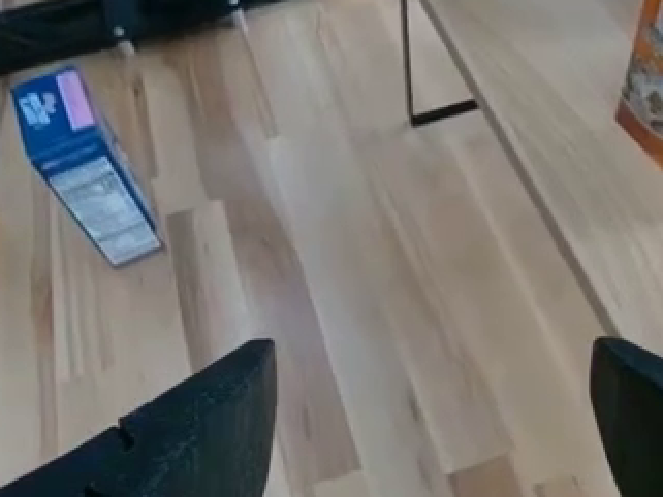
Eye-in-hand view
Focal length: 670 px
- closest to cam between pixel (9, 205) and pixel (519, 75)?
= pixel (519, 75)
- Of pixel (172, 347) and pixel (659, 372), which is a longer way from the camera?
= pixel (172, 347)
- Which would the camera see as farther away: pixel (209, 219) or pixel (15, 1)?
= pixel (15, 1)
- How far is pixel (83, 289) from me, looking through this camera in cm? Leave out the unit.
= 49.0
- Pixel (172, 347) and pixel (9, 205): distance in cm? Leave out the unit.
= 20.2
